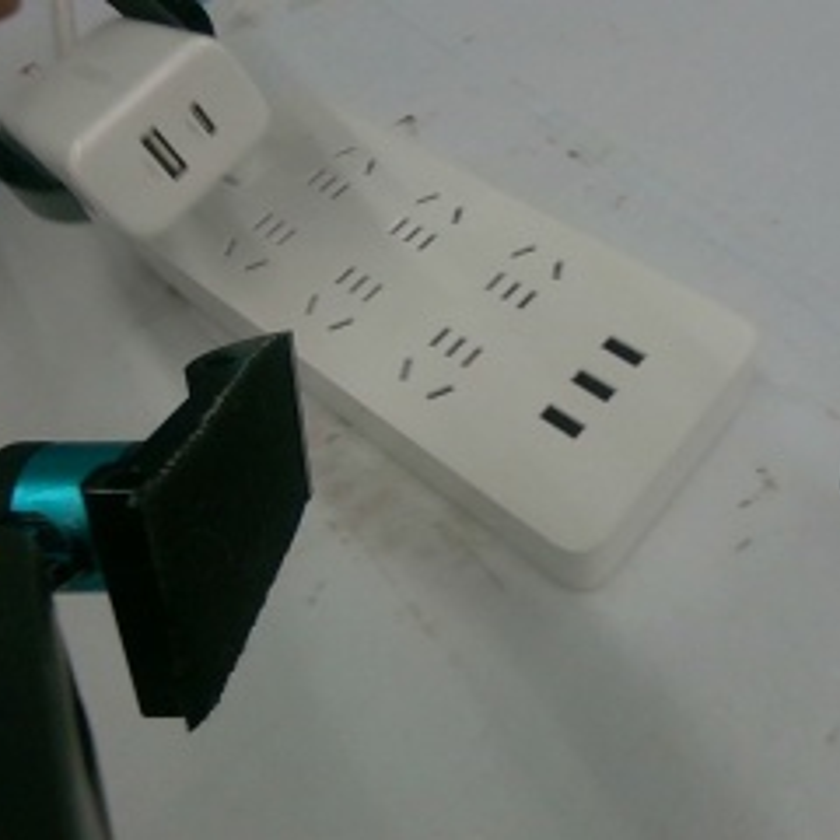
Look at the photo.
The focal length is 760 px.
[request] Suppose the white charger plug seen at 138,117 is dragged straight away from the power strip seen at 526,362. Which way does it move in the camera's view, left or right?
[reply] Left
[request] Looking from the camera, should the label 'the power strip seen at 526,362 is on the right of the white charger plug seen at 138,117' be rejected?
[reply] No
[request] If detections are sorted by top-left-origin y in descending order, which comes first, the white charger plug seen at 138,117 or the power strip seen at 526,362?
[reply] The power strip
